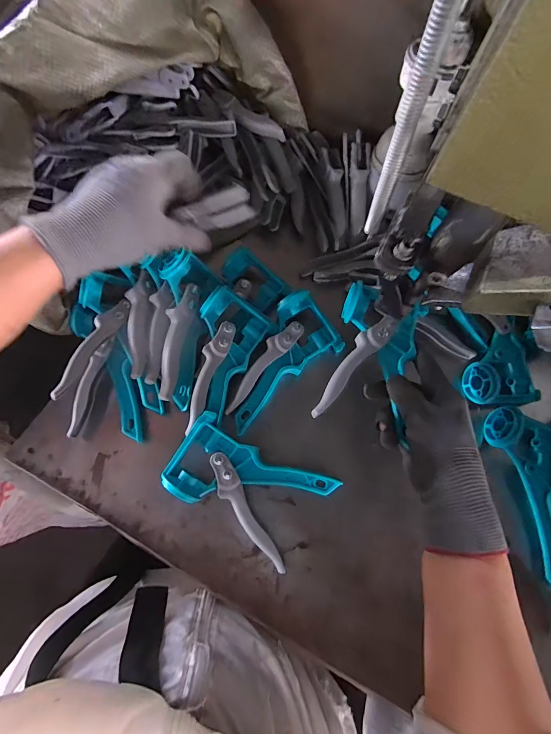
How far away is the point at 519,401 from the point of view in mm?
394

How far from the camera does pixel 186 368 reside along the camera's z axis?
0.39 metres

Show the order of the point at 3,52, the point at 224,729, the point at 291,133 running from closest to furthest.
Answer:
the point at 224,729, the point at 3,52, the point at 291,133

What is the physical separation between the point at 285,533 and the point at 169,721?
0.568 ft

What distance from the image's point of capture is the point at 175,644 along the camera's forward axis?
0.30 metres

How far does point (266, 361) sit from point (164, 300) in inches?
5.21

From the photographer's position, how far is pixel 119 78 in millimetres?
368

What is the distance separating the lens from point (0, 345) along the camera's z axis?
251 mm

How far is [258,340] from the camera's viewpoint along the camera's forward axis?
39.5cm

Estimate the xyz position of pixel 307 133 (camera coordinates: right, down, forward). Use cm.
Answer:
(4.2, -30.8, 46.0)

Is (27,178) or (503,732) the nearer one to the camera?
(503,732)

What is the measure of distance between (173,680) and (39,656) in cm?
12.9

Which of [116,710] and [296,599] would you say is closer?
[116,710]

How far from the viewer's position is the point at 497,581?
9.87 inches

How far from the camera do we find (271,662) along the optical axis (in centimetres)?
32.6

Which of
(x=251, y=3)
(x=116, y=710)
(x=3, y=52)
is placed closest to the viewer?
(x=116, y=710)

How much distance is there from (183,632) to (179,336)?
281 mm

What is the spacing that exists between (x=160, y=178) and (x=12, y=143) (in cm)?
21.7

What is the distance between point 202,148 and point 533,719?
61.7 centimetres

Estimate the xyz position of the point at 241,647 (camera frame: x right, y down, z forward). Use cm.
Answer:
(-3.2, 26.1, 32.5)

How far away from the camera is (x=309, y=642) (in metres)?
0.33

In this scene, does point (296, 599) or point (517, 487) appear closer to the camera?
point (296, 599)

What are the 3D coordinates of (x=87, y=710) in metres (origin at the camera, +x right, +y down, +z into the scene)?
(-0.106, 0.195, 0.198)
